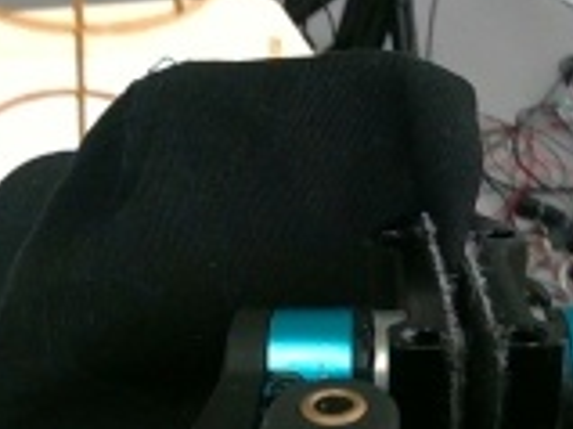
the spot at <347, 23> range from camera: 159 centimeters
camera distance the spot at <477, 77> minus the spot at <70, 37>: 122 centimeters
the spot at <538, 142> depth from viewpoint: 174 centimeters
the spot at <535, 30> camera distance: 207 centimeters
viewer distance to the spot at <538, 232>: 152 centimeters
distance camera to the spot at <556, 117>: 181 centimeters
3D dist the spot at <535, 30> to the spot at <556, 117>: 38 centimeters
